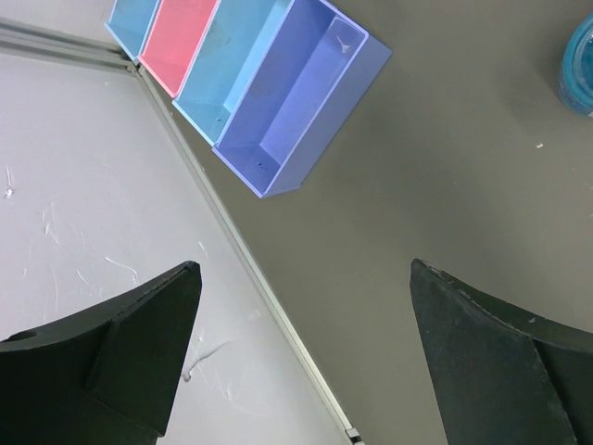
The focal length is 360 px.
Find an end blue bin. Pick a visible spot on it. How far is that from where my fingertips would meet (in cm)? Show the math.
Where the fingertips would meet: pixel (303, 269), depth: about 14.9 cm
End blue bin: pixel (321, 62), depth: about 36.2 cm
Ahead = object depth - fingertip depth = 36.2 - 14.9 = 21.3 cm
Right of the fingertips: about 2.0 cm
Down from the fingertips: about -18.0 cm
Distance = sqrt(ahead^2 + right^2 + down^2) = sqrt(21.3^2 + 2.0^2 + (-18.0)^2) = 28.0 cm
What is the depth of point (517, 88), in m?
0.282
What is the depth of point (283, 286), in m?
0.448
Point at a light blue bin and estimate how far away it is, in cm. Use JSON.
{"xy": [128, 23], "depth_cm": 43.6}
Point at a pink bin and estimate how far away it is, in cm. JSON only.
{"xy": [182, 22], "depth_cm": 40.7}
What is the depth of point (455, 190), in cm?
32.0
